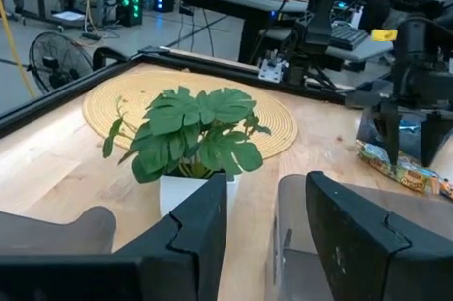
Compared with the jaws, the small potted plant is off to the left.
